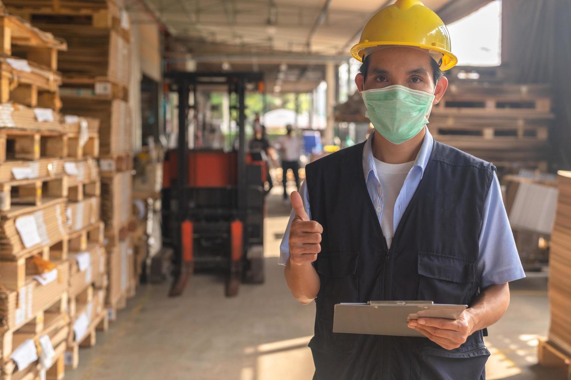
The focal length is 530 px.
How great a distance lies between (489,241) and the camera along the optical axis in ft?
5.99

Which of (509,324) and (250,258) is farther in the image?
(250,258)

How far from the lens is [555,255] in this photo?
15.7ft

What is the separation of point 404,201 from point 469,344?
1.74 ft

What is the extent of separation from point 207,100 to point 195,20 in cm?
1977

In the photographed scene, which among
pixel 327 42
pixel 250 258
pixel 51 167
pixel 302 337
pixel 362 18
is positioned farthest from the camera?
pixel 327 42

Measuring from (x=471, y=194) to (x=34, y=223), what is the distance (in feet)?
10.0

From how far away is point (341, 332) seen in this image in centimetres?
183

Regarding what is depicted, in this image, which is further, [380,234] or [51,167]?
[51,167]

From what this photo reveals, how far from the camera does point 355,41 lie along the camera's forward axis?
18.0m

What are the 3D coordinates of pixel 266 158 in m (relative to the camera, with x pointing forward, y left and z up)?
(8.80, 0.31, 0.53)

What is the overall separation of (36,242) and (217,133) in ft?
42.8

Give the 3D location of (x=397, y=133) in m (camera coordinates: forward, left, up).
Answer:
(1.96, -0.41, 0.21)

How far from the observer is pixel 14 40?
12.7 ft

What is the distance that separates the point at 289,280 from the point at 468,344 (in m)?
0.65

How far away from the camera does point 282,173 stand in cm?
1529

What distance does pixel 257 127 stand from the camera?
11500 millimetres

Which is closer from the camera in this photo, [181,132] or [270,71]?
[181,132]

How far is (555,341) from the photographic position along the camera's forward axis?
15.6ft

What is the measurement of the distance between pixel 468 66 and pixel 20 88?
7.16 metres

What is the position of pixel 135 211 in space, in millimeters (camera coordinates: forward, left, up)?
(7125, 1998, -281)

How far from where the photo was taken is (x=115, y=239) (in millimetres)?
5820

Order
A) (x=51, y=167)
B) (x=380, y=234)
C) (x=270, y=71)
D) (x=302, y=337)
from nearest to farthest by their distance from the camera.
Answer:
(x=380, y=234)
(x=51, y=167)
(x=302, y=337)
(x=270, y=71)
